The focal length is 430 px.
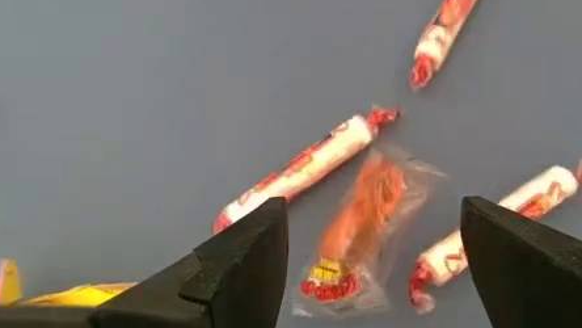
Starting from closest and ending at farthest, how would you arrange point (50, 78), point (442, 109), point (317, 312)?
point (317, 312)
point (442, 109)
point (50, 78)

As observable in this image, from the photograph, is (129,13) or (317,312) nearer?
(317,312)

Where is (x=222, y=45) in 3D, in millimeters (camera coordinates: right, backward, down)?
(-30, -193, -53)

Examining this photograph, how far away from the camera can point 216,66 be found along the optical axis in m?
0.190

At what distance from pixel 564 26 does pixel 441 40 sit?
6.0cm

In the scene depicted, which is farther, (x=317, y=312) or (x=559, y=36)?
(x=559, y=36)

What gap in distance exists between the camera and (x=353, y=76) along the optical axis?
0.584 ft

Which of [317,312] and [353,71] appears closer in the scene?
[317,312]

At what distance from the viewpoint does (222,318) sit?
0.065 m

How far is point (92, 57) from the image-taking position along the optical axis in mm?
201

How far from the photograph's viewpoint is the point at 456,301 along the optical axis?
141mm

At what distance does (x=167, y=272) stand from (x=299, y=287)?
0.087 metres

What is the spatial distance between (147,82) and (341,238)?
0.361 ft

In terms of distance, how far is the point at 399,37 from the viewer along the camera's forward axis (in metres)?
0.182

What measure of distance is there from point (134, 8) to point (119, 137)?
0.068 m

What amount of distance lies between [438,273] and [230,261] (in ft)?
0.300

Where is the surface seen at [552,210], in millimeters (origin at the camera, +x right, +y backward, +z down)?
(96, -147, 17)

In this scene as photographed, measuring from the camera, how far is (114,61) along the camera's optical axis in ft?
0.651

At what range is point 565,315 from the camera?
6.2 centimetres

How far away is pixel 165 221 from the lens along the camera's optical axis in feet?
0.548

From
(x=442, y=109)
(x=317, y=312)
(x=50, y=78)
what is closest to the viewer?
(x=317, y=312)

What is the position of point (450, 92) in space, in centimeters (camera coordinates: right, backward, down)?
(6.6, -16.9, -3.0)

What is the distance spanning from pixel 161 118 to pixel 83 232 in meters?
0.053
